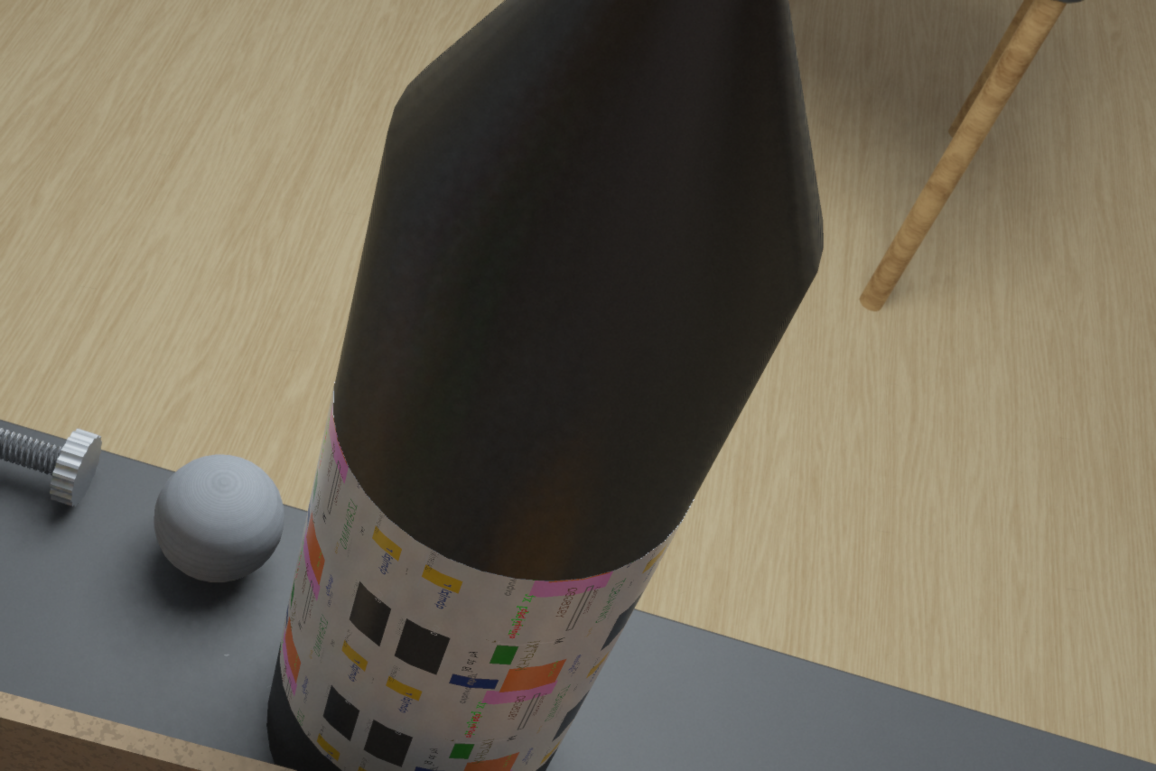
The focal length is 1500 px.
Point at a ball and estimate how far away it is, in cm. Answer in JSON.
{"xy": [219, 518], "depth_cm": 45.0}
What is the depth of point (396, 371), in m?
0.294
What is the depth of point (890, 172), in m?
1.873
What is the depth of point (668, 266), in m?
0.259
